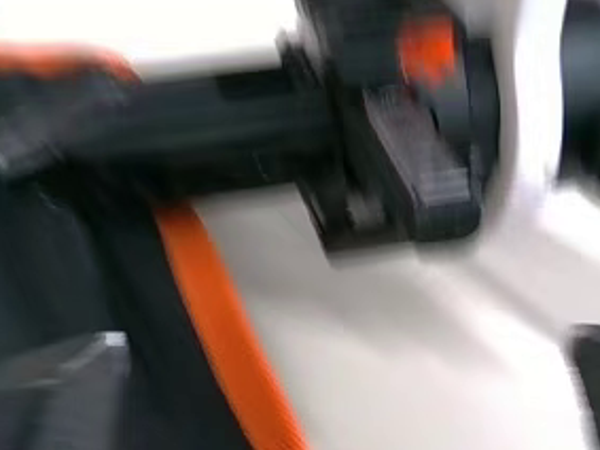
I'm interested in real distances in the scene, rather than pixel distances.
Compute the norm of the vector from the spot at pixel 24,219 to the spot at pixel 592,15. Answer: 5.7 inches
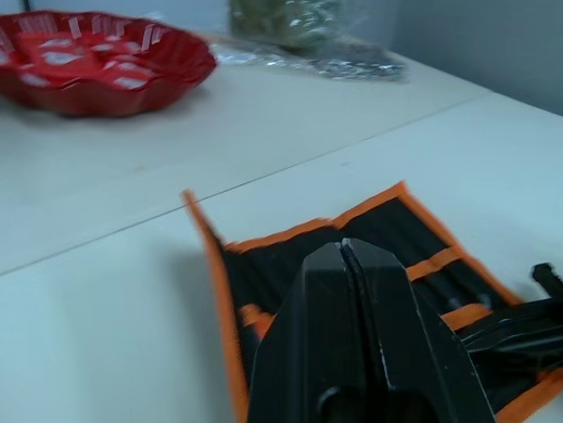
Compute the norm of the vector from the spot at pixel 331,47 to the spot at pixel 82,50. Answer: 14.0 inches
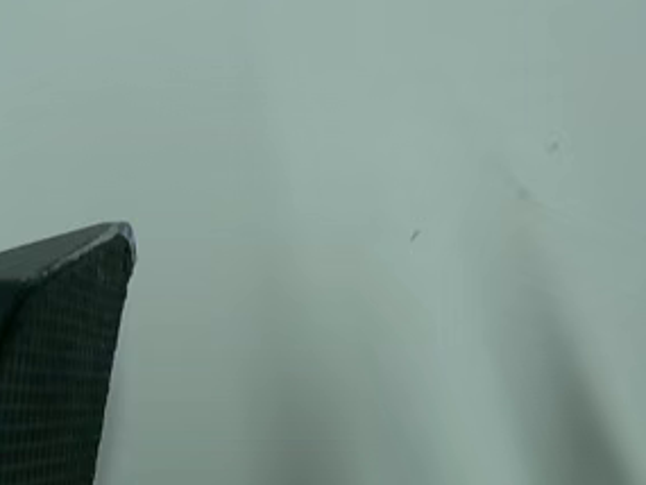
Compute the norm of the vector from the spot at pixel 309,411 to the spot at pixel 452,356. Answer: 1.0 inches
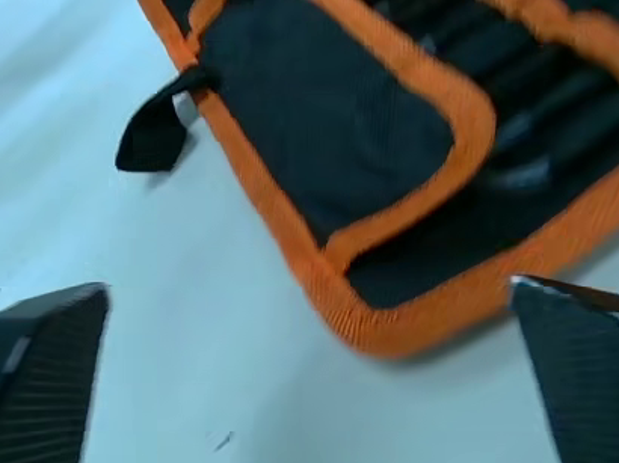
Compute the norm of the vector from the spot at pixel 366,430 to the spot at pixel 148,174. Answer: 5.3 inches
